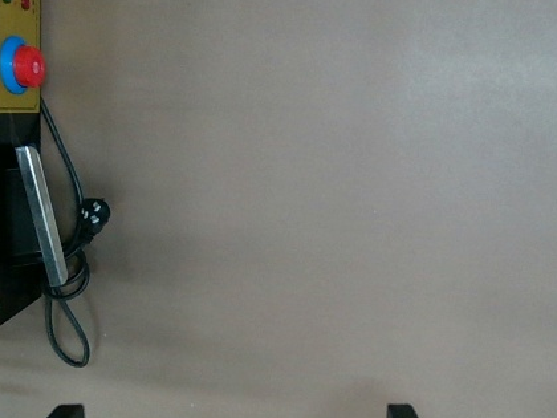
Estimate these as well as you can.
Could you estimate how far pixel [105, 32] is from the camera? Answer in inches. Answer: Its depth is about 22.4 in.
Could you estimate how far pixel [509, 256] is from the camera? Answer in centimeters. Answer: Around 59.6 cm.
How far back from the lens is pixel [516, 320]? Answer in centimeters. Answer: Pixel [516, 320] sits about 61.1 cm away.
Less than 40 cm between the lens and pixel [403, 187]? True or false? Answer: False.
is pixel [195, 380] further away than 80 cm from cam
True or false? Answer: False.
